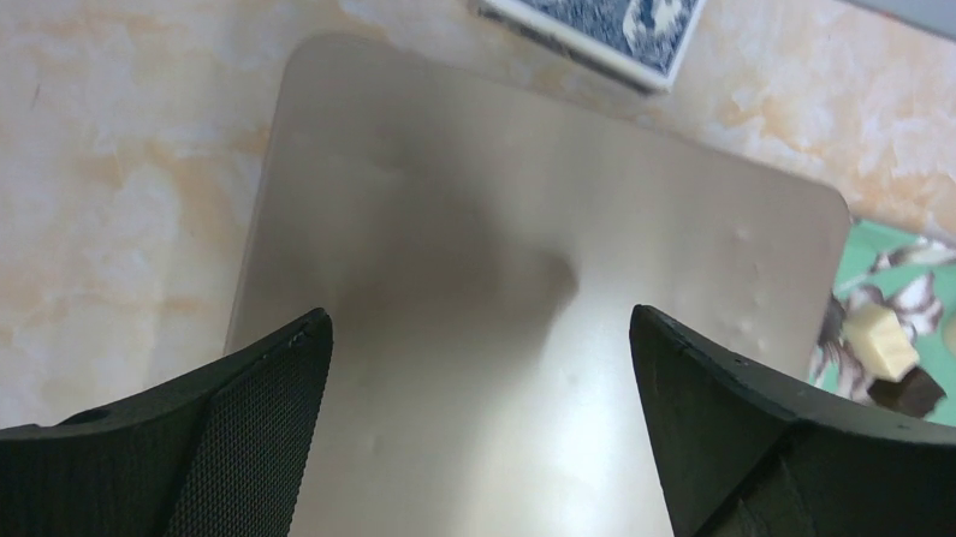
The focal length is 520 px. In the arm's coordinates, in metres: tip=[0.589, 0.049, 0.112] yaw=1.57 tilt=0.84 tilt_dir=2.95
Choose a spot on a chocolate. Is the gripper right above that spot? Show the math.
Chocolate: pixel (913, 395)
Spot straight below the gripper: (476, 315)
Error right in the image ≈ 0.239 m
Error up in the image ≈ -0.058 m
Image right, in the arm's axes = (cos(yaw), sin(yaw)) = (cos(1.57), sin(1.57)) = (0.001, 1.000)
Image up, in the arm's axes = (-sin(yaw), cos(yaw)) = (-1.000, 0.001)
Move = error right × image right + error up × image up = 0.239 × (0.001, 1.000) + (-0.058) × (-1.000, 0.001) = (0.058, 0.239) m
Goal = tip + move = (0.589, 0.049) + (0.058, 0.239) = (0.647, 0.288) m
Distance to move = √(0.058² + 0.239²) = 0.246 m
Lined up (within 0.02 m)? 0.246 ≥ 0.02, so no
